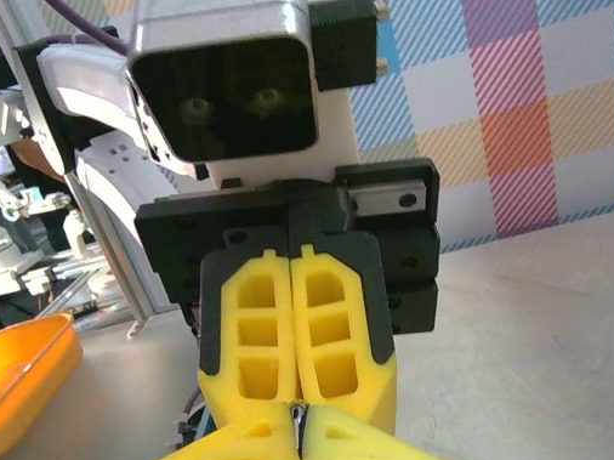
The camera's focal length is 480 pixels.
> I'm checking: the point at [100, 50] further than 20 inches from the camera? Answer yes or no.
no
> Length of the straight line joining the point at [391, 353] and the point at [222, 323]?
1.8 inches
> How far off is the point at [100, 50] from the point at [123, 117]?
3.5 inches
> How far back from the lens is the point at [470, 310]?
20.9 inches
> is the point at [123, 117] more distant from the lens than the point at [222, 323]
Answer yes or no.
yes
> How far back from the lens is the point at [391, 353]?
4.7 inches
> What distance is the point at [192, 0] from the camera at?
4.3 inches
